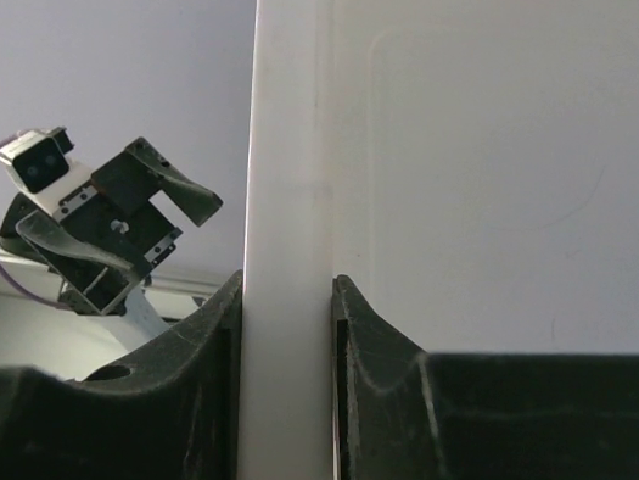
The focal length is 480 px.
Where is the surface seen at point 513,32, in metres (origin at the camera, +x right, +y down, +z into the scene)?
(0.119, -0.127, 0.287)

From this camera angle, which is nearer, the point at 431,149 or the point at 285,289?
the point at 285,289

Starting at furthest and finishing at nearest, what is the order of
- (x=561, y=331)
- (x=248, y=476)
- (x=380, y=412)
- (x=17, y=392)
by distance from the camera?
(x=561, y=331)
(x=248, y=476)
(x=380, y=412)
(x=17, y=392)

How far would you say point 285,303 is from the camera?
0.402 ft

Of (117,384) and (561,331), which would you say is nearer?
(117,384)

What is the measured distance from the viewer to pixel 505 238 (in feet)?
0.920

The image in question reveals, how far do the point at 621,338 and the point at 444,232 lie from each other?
121 millimetres

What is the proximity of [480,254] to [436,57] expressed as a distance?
0.393 ft

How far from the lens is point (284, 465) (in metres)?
0.114

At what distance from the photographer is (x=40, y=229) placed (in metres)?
0.399

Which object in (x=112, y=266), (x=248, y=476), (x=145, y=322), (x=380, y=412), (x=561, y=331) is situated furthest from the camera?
(x=145, y=322)

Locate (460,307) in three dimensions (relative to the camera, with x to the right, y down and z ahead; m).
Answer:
(0.079, 0.038, 0.271)

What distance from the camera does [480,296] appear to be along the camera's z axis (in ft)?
0.899

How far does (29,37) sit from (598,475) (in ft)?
2.771

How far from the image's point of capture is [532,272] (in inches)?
11.03

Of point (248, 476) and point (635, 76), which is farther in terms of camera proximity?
point (635, 76)

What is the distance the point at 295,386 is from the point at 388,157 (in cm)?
18.6

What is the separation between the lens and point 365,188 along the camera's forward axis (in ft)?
0.896

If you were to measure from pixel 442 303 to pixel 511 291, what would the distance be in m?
0.043

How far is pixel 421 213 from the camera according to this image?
276mm

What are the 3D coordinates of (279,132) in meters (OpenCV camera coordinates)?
(-0.011, -0.031, 0.135)

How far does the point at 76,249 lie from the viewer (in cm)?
38.7

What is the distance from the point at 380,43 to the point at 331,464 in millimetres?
239
